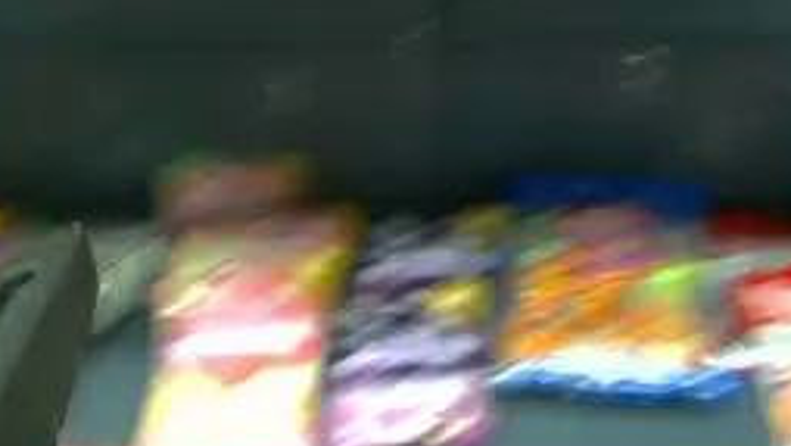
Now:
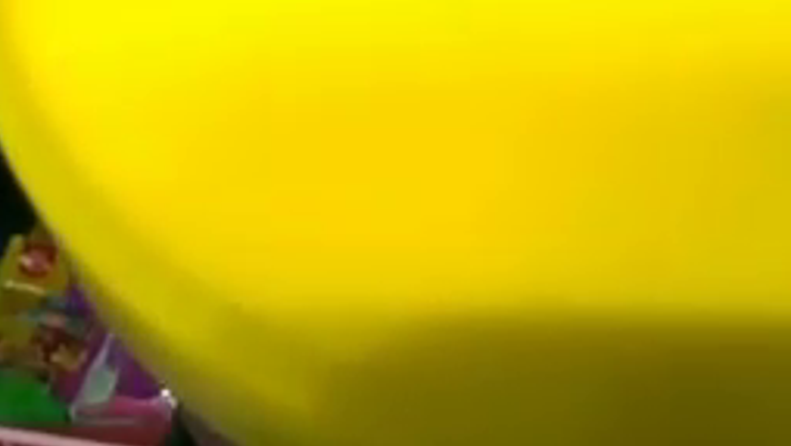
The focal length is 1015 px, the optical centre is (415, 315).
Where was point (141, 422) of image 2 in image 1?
out of view
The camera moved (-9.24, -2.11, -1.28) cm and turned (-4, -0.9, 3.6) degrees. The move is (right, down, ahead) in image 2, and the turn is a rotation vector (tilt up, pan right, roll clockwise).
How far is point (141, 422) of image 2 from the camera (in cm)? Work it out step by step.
In image 1: out of view, so can't triangulate
Estimated depth ≈ 71.9 cm
